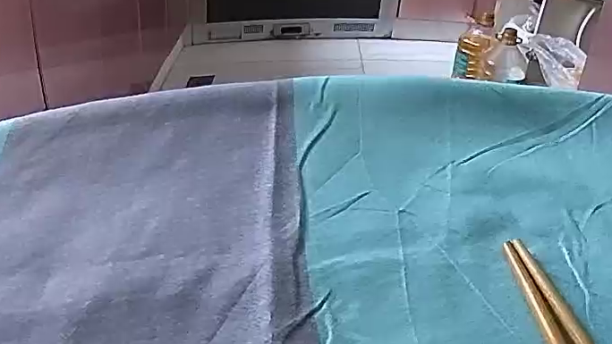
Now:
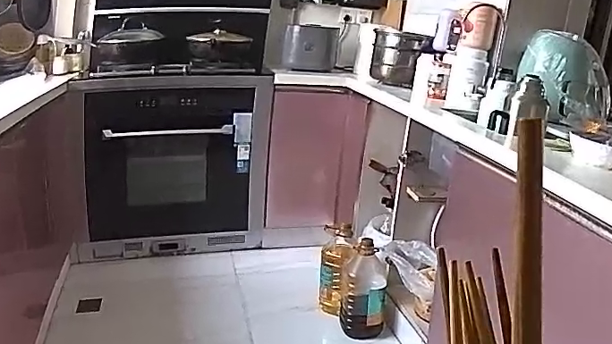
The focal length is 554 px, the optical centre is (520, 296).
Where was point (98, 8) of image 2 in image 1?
out of view
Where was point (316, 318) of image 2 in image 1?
hidden
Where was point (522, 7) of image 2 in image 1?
out of view
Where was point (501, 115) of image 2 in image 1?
out of view
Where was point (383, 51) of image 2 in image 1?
out of view
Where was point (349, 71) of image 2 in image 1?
out of view
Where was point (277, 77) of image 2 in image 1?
out of view
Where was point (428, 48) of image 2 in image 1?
out of view
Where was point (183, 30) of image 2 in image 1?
out of view
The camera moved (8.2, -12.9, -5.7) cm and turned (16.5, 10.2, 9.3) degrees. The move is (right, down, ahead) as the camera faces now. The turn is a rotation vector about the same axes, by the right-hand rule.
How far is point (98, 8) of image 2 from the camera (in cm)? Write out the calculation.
In image 1: out of view, so can't triangulate
Estimated depth ≈ 167.4 cm
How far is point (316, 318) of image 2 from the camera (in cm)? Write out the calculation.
In image 1: hidden, so can't triangulate
Estimated depth ≈ 191.7 cm
